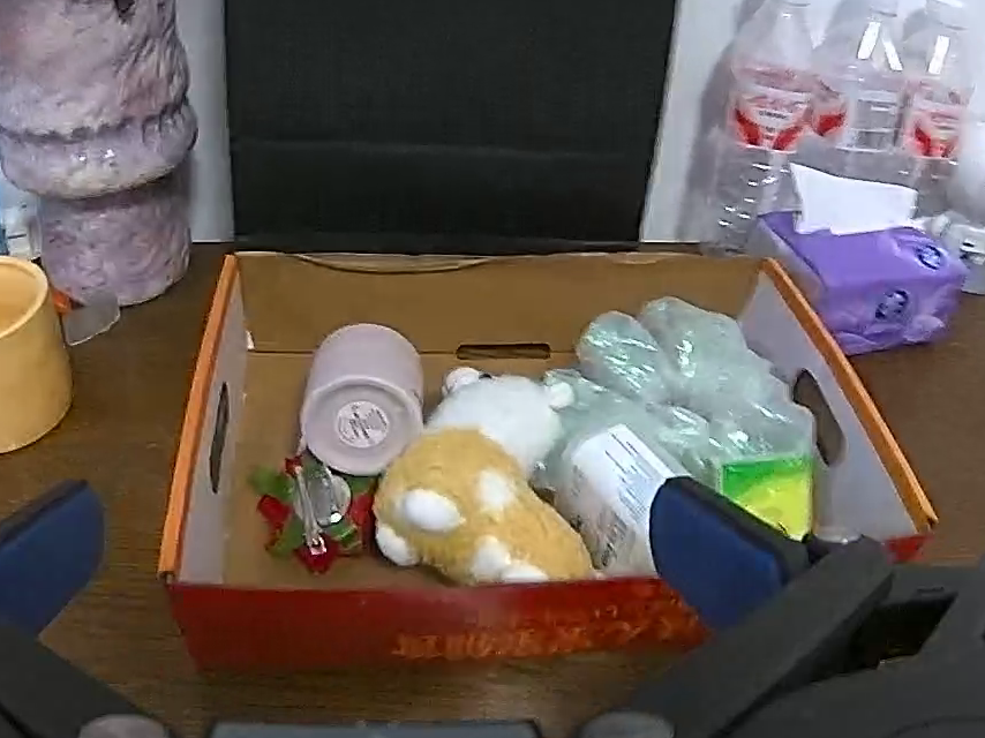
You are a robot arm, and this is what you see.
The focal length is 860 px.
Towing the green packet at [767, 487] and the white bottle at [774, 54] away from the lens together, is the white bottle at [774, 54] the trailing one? no
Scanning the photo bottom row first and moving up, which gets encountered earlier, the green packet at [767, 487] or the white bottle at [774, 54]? the green packet
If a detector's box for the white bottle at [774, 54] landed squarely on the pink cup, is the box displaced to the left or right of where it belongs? left
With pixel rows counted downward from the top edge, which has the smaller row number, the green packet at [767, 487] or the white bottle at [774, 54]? the white bottle
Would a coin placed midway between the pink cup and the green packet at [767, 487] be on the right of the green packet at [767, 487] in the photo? no
